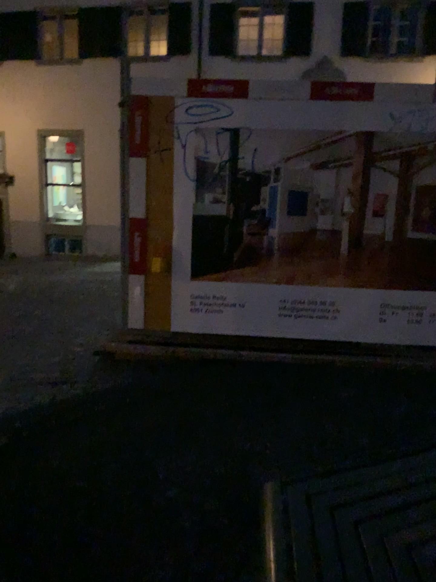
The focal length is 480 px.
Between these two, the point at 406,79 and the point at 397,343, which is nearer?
the point at 406,79

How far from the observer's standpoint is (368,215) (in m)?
4.03

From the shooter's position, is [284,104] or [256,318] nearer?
[284,104]

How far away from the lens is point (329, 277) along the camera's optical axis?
4109 mm

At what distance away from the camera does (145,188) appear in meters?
4.09

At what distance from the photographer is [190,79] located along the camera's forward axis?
399cm

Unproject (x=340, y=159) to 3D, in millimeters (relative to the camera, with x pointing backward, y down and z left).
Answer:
(-3977, -1037, -1022)

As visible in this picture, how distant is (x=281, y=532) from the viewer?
1364 mm

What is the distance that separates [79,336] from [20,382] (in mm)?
1142

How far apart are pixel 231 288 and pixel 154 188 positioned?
3.55 feet

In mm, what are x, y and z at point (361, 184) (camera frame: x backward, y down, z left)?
(-3992, -833, -1195)

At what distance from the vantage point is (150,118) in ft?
13.2

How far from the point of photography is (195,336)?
4258 mm

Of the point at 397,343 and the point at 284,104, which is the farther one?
the point at 397,343

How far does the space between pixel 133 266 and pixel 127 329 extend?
0.59 metres

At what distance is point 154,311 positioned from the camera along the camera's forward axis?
4258 millimetres

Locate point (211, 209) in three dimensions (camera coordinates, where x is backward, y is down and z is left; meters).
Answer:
(-4.09, -0.64, 0.05)

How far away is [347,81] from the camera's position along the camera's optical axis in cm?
390

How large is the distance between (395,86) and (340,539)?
3551 mm

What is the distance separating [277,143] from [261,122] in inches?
8.3

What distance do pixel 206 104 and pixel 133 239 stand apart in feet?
4.20
